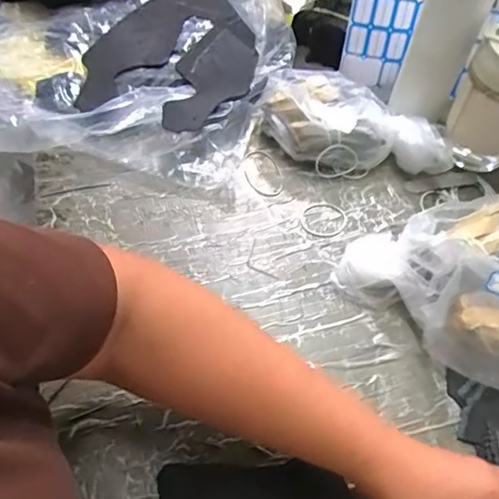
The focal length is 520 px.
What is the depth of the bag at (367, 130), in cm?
61.0
